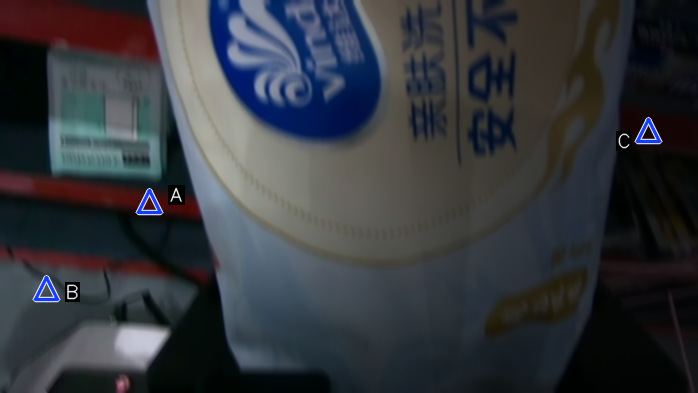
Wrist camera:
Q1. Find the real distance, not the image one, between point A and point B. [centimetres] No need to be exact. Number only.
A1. 62

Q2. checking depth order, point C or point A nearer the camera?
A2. point C

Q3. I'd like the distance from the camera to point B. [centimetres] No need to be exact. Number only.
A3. 109

